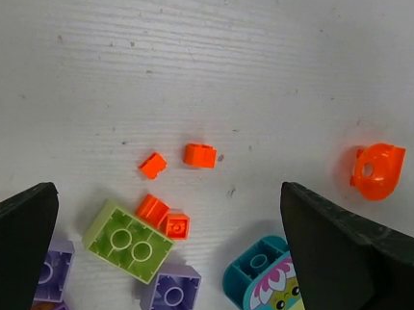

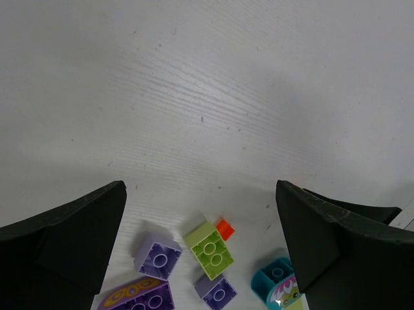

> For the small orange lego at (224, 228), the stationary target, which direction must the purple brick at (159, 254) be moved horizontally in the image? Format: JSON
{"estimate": "right"}
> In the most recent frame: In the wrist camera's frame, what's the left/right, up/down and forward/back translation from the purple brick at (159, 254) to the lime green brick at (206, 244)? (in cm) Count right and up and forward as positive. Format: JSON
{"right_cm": 4.2, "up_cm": 0.4, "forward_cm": 1.8}
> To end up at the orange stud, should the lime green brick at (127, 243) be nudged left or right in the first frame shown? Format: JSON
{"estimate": "right"}
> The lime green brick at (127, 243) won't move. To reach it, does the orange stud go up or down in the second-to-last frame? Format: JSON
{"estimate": "down"}
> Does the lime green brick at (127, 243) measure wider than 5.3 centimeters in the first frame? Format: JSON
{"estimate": false}
